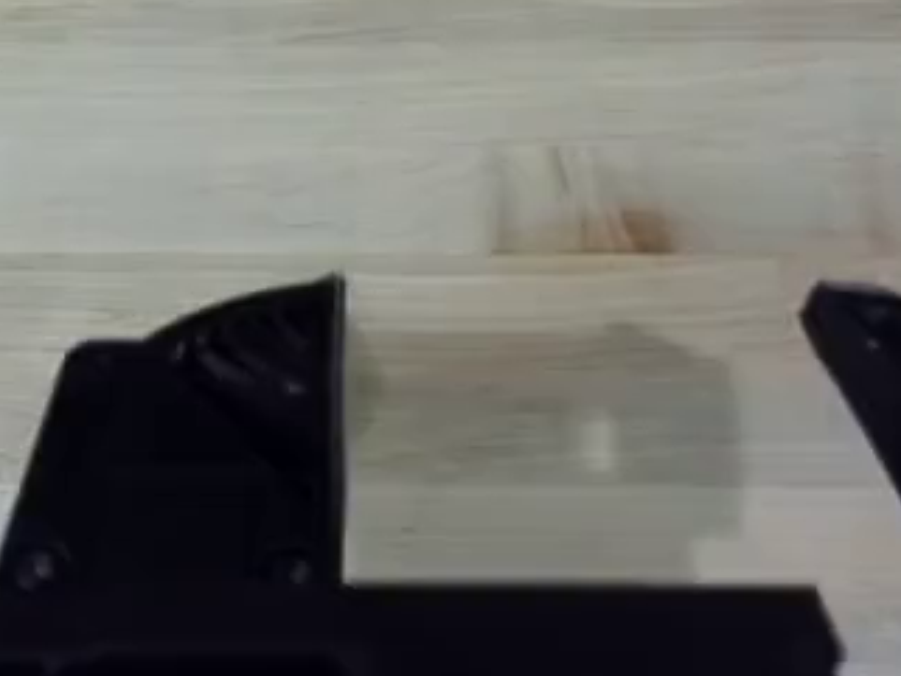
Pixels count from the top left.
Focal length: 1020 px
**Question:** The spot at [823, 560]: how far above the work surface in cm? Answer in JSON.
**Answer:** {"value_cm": 0.0}

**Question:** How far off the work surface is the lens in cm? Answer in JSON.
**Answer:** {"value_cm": 41.3}

